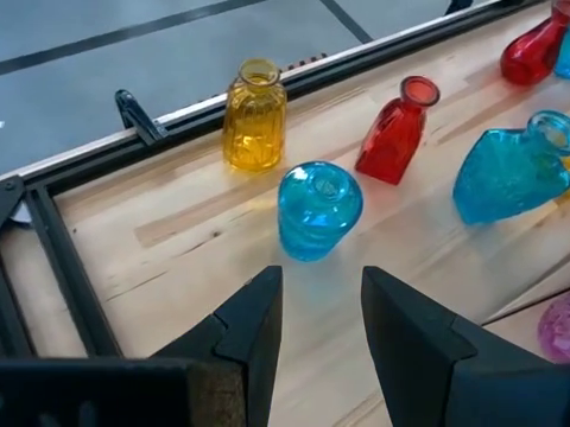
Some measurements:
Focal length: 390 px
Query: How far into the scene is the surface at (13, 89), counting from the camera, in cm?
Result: 149.9 cm
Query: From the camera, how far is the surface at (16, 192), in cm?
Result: 34.0 cm
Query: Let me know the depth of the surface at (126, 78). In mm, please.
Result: 1591 mm
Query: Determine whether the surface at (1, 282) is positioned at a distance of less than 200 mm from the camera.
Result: nope
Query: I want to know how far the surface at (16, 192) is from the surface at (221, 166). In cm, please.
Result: 18.6 cm
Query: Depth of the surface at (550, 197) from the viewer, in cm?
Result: 34.5 cm
